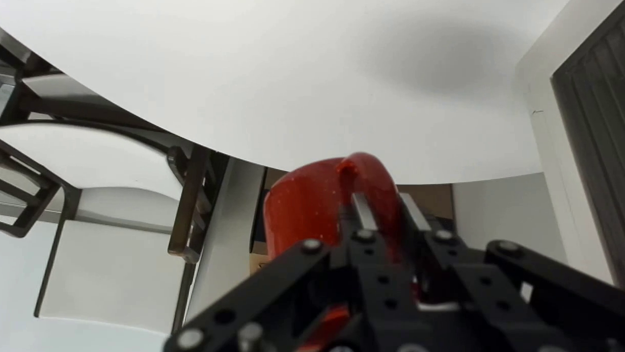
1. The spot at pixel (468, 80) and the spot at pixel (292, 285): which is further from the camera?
The spot at pixel (468, 80) is further away.
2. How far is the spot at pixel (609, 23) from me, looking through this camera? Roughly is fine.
263 millimetres from the camera.
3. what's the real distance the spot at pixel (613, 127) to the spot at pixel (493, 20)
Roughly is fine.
About 139 millimetres.
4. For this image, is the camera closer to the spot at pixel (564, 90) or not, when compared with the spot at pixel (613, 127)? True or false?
False
